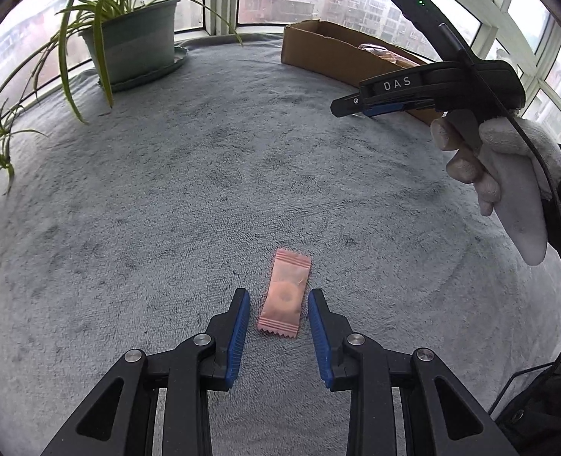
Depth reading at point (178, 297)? 11.9 centimeters.
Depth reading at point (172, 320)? 11.2 centimeters.
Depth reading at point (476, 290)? 14.3 centimeters.
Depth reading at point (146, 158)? 16.8 centimeters.
